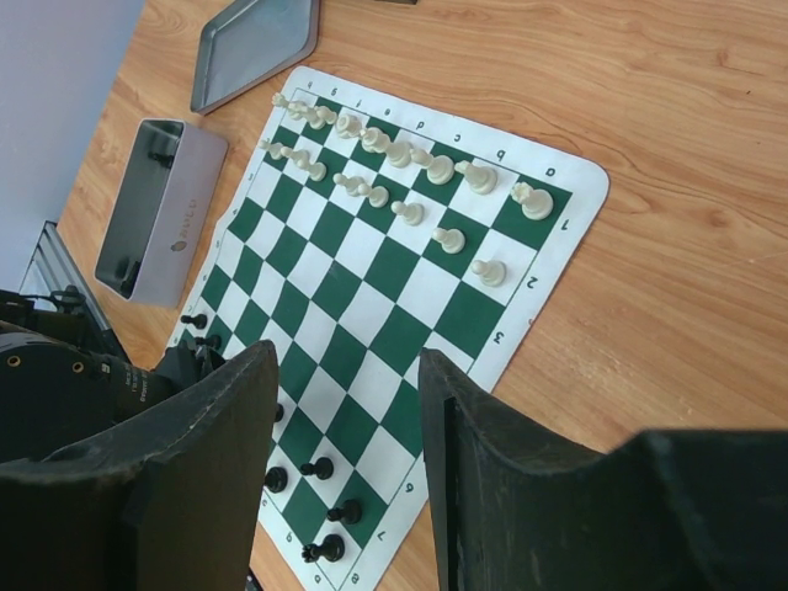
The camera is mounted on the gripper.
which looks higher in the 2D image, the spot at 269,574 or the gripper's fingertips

the gripper's fingertips

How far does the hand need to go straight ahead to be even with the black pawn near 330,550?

around 0.011 metres

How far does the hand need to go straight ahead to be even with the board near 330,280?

around 0.188 metres

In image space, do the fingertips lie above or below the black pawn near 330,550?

above

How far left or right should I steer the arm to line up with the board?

0.023 metres left

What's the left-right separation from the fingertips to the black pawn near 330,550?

0.018 metres left

